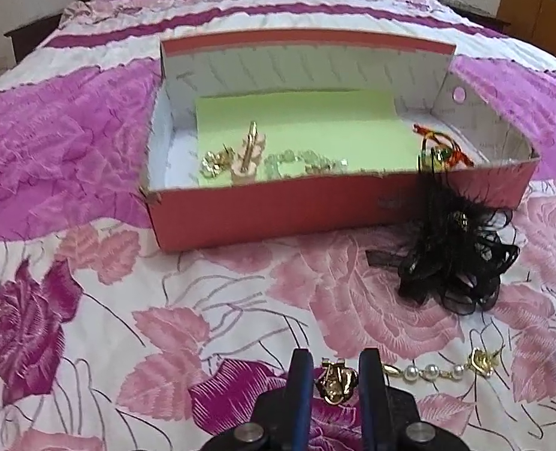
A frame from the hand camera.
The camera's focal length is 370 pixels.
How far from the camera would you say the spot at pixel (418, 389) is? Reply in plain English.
The camera is separated from the spot at pixel (418, 389) by 6.0 in.
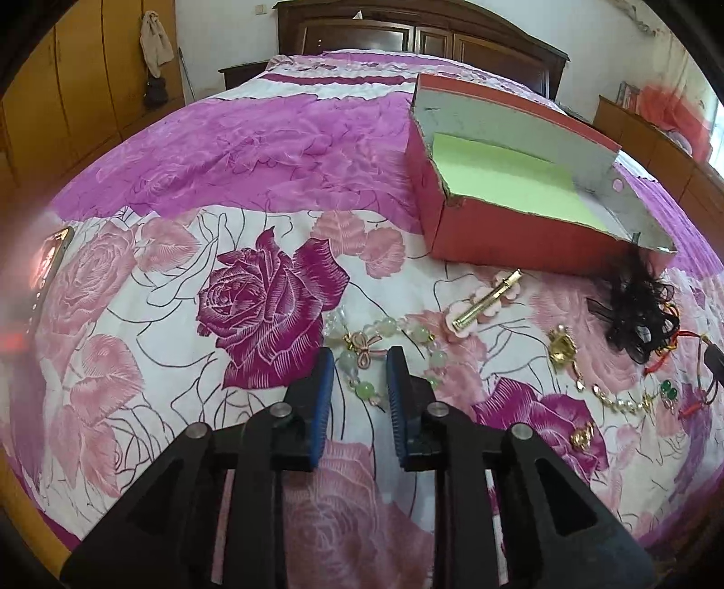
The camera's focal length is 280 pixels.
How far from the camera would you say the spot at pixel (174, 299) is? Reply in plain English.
The camera is separated from the spot at pixel (174, 299) by 5.3 in.
